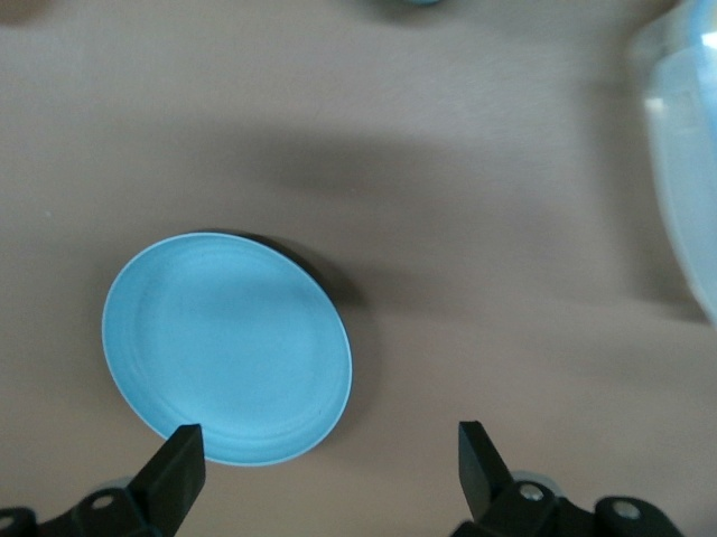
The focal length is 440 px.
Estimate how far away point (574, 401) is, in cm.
33.0
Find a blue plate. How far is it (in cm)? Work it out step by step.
Location: (225, 340)
Endpoints: (109, 290), (344, 404)
Apparent size = sqrt((344 - 109)**2 + (404 - 290)**2) = 261 px
Actual size ~ 20.2 cm
Distance from the camera = focal length * actual size / apparent size = 440 * 20.2 / 261 = 34.1 cm
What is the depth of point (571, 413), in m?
0.334
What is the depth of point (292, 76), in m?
0.290
